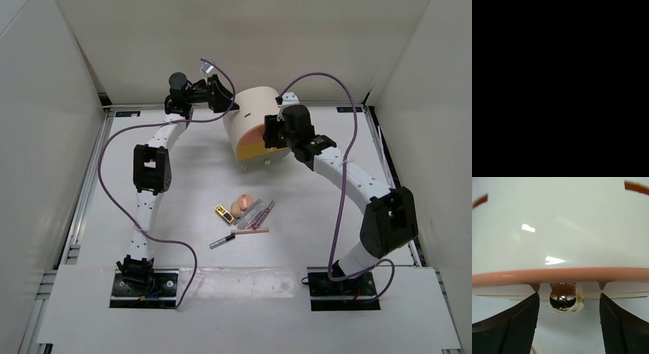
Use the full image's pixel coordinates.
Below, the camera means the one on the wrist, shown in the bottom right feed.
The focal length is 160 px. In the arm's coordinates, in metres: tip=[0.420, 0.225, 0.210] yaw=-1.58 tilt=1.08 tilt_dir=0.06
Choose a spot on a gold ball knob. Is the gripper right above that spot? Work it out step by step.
Gold ball knob: pixel (563, 297)
Going straight down, the gripper lands at: (568, 297)
Gap right in the image ~ -0.003 m
Gap up in the image ~ -0.001 m
Image right, in the arm's axes = (cos(yaw), sin(yaw)) = (cos(-1.58), sin(-1.58)) = (-0.009, -1.000)
Image up, in the arm's axes = (-sin(yaw), cos(yaw)) = (1.000, -0.009)
Move = gap right * image right + gap up * image up = -0.003 * (-0.009, -1.000) + (-0.001) * (1.000, -0.009) = (-0.001, 0.003) m
New position = tip + move = (0.420, 0.225) + (-0.001, 0.003) = (0.419, 0.228) m
Distance to move = sqrt((-0.001)**2 + 0.003**2) = 0.003 m
Lined up (within 0.02 m)? 0.003 < 0.02, so yes
